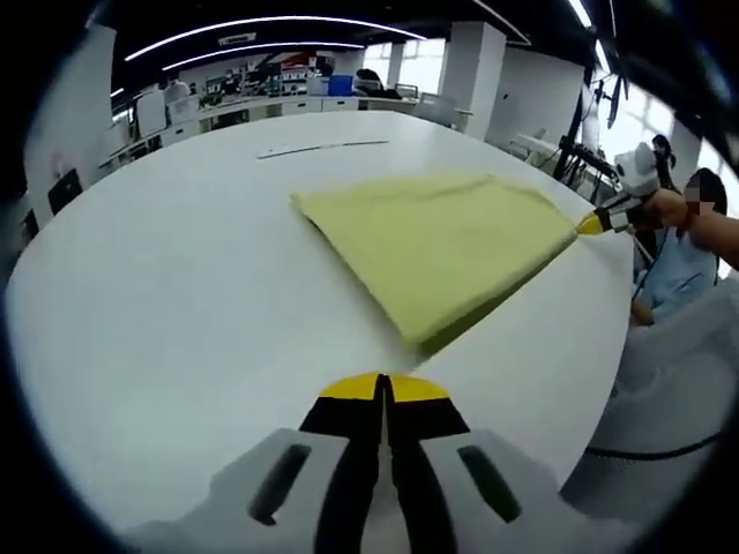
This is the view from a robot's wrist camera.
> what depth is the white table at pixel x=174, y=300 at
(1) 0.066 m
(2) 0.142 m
2
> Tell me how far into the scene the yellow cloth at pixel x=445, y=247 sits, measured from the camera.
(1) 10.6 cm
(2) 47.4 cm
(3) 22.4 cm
3
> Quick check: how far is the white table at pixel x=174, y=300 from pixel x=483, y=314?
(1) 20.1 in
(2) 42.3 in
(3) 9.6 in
3
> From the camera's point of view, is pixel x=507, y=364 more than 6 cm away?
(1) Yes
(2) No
1
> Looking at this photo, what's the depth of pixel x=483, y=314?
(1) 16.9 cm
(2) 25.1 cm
1
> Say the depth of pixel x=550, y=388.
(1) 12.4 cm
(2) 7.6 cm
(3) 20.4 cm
1
